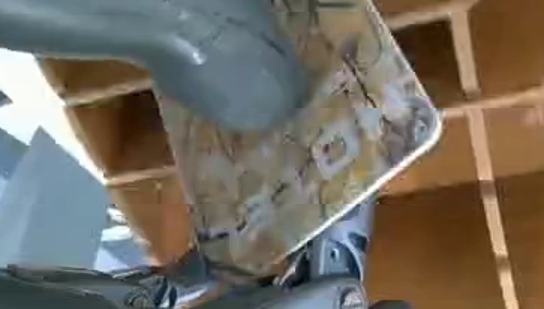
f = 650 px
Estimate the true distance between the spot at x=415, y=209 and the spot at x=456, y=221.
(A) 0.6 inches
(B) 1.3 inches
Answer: A
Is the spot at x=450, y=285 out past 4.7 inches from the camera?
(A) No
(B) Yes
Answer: B
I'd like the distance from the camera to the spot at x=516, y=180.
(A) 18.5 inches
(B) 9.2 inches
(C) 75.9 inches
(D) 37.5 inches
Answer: B
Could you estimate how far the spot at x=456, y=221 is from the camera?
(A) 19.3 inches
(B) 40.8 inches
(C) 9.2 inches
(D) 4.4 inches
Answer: C
